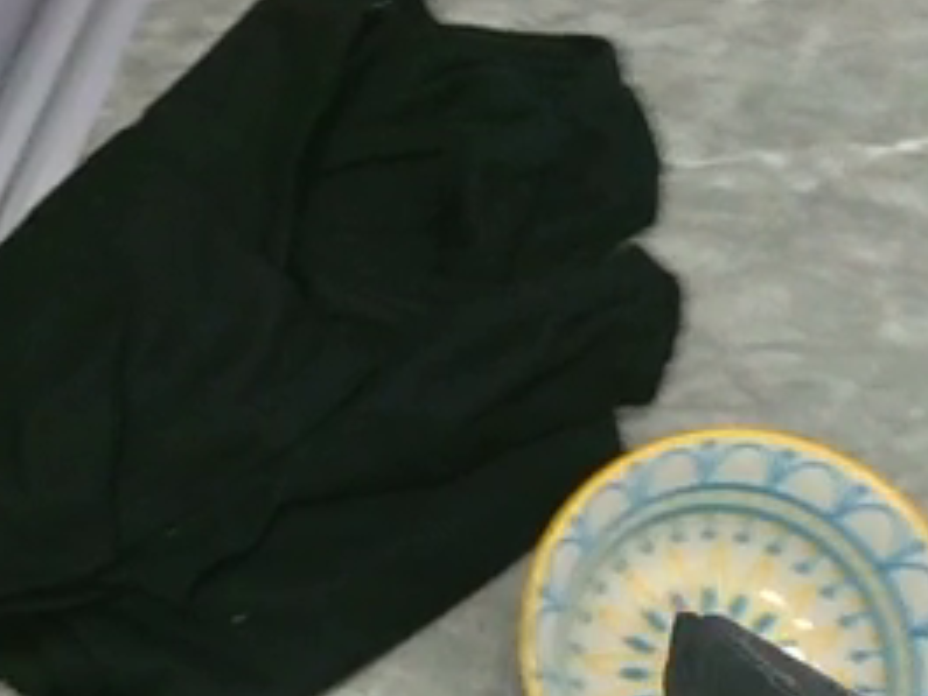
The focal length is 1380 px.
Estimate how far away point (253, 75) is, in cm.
44.8
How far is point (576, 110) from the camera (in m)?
0.44
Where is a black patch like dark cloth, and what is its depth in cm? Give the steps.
Location: (295, 361)
Edge pixels: (99, 150), (493, 577)
Apparent span = √((493 − 99)² + (577 − 150)²) = 581 px
Actual span ≈ 18.5 cm
Depth = focal length × actual span / apparent span = 1380 × 18.5 / 581 = 43.9 cm
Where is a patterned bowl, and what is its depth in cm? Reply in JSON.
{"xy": [754, 526], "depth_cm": 39.9}
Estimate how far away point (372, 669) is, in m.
0.41
